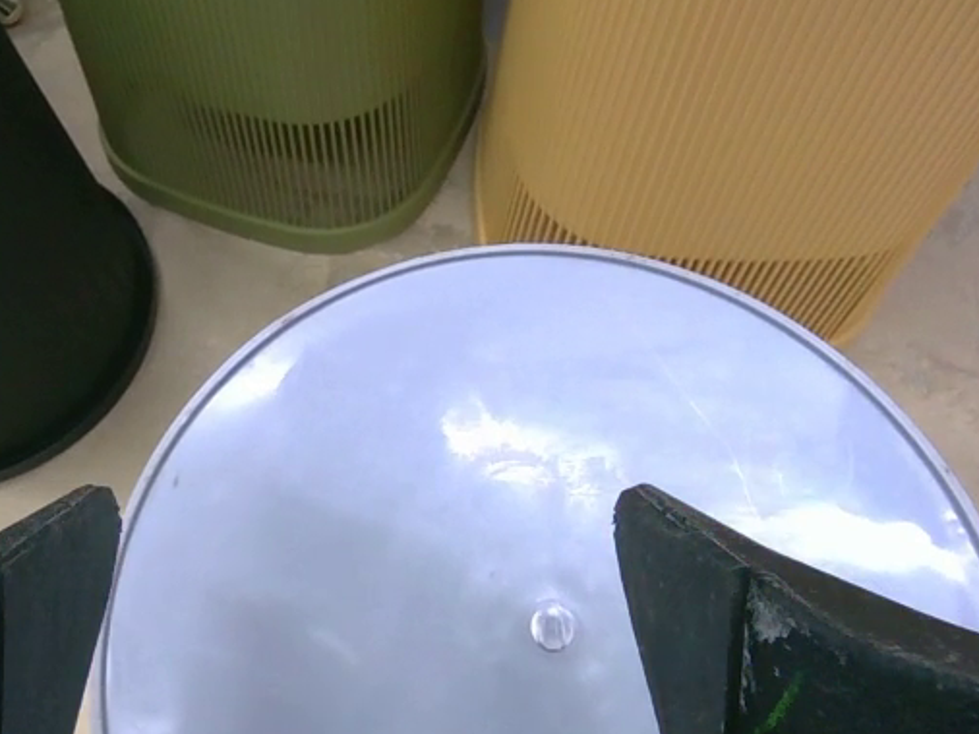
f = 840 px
- the yellow container at (759, 97) horizontal side vs hand: right
- the yellow container at (759, 97) camera depth: 12.6 in
